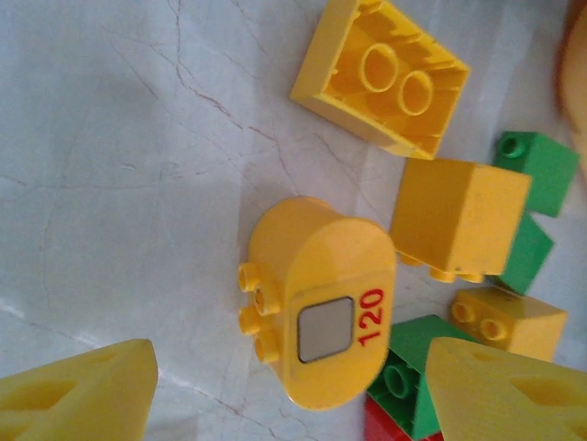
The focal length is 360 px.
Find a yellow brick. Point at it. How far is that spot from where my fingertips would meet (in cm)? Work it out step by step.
Where the fingertips would meet: pixel (291, 358), depth ≈ 9.3 cm
Yellow brick: pixel (457, 213), depth ≈ 12.0 cm
Forward = object depth - fingertip depth = 12.0 - 9.3 = 2.7 cm
Right of the fingertips ≈ 5.6 cm
Down from the fingertips ≈ -3.8 cm
Distance = √(forward² + right² + down²) = √(2.7² + 5.6² + (-3.8)²) = 7.3 cm
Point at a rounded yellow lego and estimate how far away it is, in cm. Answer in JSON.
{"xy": [316, 277], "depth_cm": 9.9}
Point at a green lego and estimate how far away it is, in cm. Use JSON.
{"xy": [530, 153], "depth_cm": 15.2}
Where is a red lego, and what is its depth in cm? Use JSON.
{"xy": [382, 427], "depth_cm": 15.3}
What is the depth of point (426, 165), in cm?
13.4
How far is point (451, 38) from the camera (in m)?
0.14
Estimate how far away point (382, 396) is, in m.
0.16
